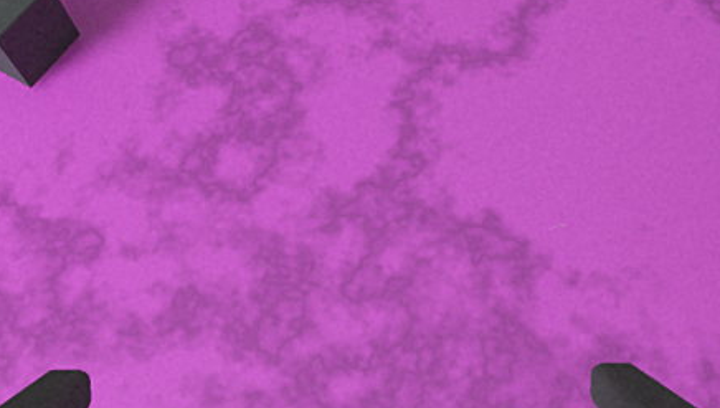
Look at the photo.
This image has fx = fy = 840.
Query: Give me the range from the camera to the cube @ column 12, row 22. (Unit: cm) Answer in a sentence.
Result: The range from the camera to the cube @ column 12, row 22 is 26.9 cm.
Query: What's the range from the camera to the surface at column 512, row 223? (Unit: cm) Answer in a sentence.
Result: Along the camera's viewing axis, the surface at column 512, row 223 is 24.9 cm out.
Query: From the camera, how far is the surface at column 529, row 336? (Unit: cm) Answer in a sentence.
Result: In this image, the depth of the surface at column 529, row 336 is roughly 23.3 cm.
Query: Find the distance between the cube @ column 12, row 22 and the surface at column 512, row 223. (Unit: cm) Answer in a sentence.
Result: A straight line from the cube @ column 12, row 22 to the surface at column 512, row 223 would be 17.1 cm long.
